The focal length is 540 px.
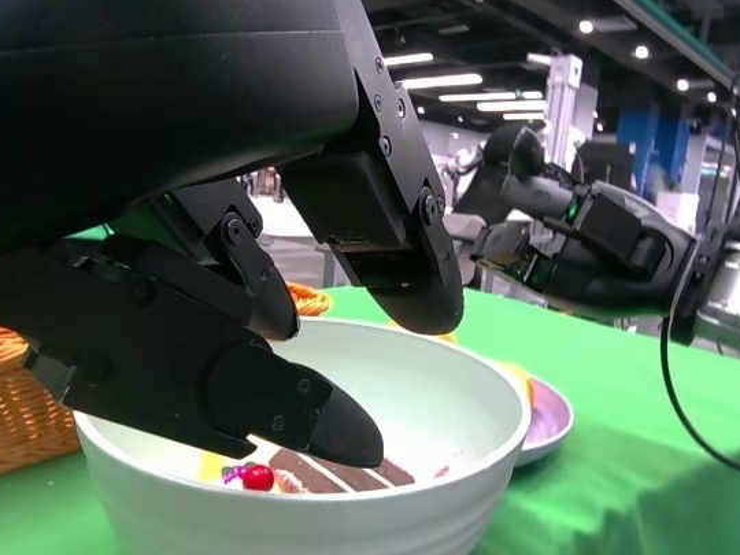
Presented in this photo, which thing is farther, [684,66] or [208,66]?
[684,66]

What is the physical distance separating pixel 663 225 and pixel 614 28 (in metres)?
4.846

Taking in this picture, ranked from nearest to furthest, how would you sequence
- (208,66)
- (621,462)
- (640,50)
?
(208,66), (621,462), (640,50)

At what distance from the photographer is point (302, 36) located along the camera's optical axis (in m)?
0.094

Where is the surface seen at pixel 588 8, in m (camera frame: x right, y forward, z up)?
(1.707, 4.136, 2.097)

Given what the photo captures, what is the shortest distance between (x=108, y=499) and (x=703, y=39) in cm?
573.0

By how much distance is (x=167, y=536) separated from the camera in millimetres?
165

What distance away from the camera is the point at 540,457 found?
0.379 metres

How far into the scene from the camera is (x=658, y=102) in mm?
4962

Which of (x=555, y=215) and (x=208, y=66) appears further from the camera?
(x=555, y=215)

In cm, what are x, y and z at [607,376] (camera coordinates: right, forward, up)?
(25.1, 56.5, -10.4)

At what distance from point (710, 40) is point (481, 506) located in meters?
5.801

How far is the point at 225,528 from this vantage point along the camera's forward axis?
158 millimetres

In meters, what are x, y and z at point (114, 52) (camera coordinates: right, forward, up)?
(-0.033, 0.069, 0.029)

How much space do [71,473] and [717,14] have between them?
5435 millimetres

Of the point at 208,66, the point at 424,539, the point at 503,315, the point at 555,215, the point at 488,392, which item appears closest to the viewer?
the point at 208,66

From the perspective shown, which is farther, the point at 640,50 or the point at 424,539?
the point at 640,50

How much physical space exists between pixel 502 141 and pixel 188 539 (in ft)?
6.908

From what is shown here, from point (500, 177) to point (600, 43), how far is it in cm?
330.0

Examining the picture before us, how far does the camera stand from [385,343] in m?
0.338

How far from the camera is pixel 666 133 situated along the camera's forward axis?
501.6cm

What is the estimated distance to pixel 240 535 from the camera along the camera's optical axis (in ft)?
0.517

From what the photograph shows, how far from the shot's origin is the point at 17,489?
29.6 centimetres
